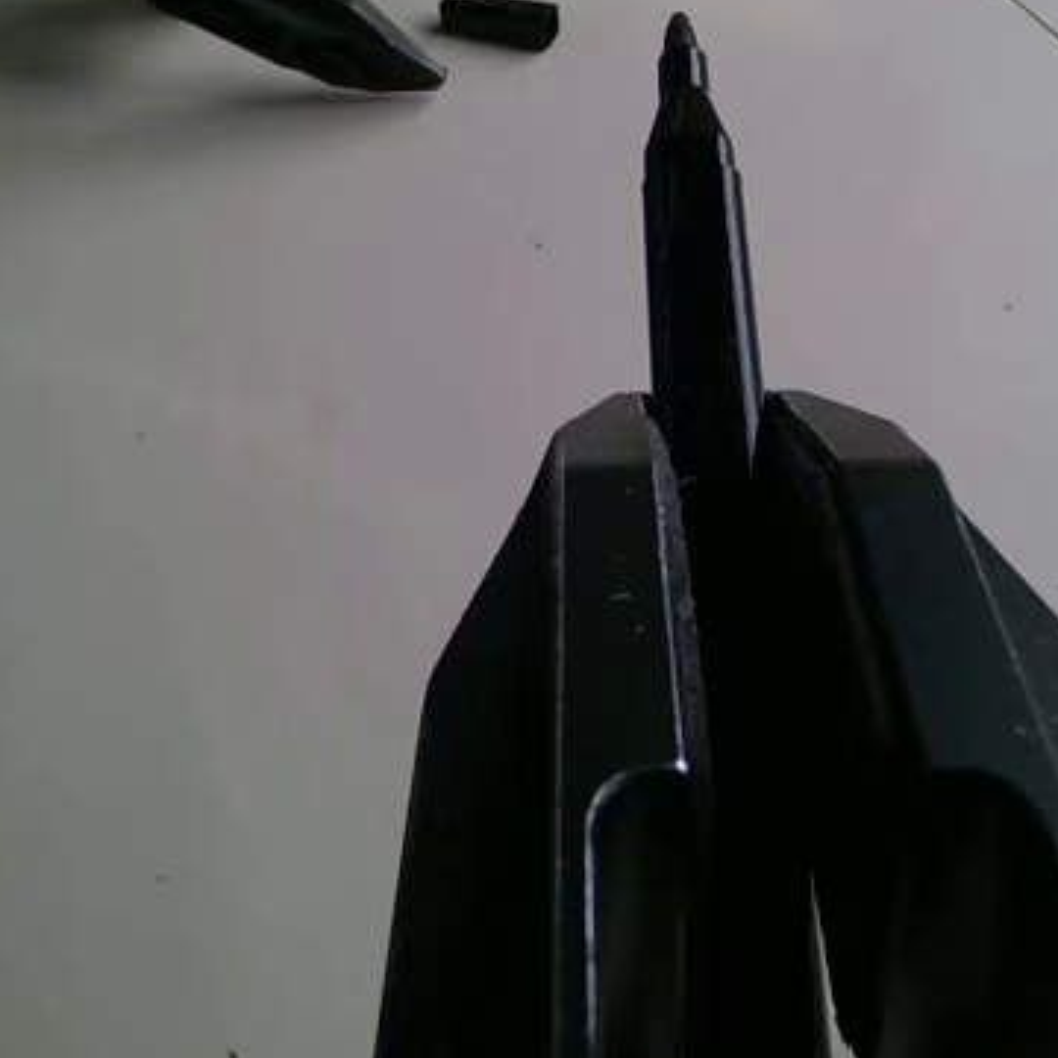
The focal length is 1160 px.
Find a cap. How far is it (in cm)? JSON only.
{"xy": [501, 22], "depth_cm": 30.3}
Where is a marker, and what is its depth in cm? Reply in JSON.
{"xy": [697, 224], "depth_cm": 10.1}
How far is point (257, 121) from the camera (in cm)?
28.6
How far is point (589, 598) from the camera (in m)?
0.07
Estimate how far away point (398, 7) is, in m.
0.32
